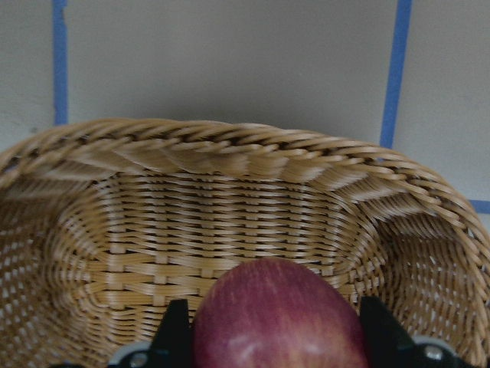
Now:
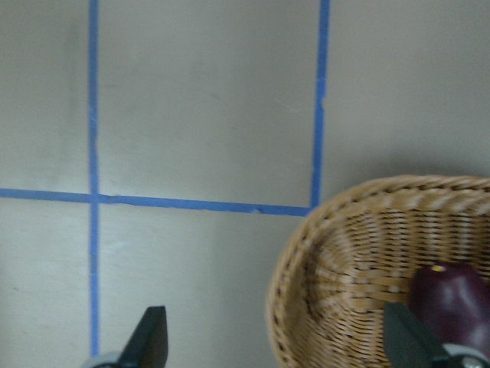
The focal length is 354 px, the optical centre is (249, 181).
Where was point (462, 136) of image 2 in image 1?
[259, 74]
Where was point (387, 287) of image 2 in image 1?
[150, 276]
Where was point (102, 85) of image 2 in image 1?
out of view
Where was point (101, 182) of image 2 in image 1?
out of view
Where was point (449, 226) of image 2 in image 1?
[233, 197]
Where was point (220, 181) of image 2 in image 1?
out of view
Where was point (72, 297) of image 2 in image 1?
out of view
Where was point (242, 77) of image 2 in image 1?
out of view
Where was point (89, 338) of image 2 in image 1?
out of view
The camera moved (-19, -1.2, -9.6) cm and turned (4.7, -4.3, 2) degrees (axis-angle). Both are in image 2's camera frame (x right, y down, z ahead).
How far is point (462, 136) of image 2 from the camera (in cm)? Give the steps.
Match in image 1: (259, 74)
Lens distortion: small
With the camera's turn undone = (259, 74) rotated by (-4.7, 4.3, -2) degrees = (282, 104)
Disparity in x = 282 - 462 = -180 px
Pixels from centre = 282 - 249 = 33 px
Depth = (focal length * move right - pixels from centre * move ahead) / disparity = (354 * (-19) - 33 * (-9.6)) / (-180) = (-6726 - (-316.8)) / (-180) = -6409.2 / (-180) = 35.6 cm
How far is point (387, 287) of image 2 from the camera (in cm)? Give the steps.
Match in image 1: (150, 276)
Lens distortion: small
With the camera's turn undone = (150, 276) rotated by (-4.7, 4.3, -2) degrees = (180, 309)
Disparity in x = 180 - 387 = -207 px
Pixels from centre = 180 - 249 = -69 px
Depth = (focal length * move right - pixels from centre * move ahead) / disparity = (354 * (-19) - (-69) * (-9.6)) / (-207) = (-6726 - 662.4) / (-207) = -7388.4 / (-207) = 35.7 cm
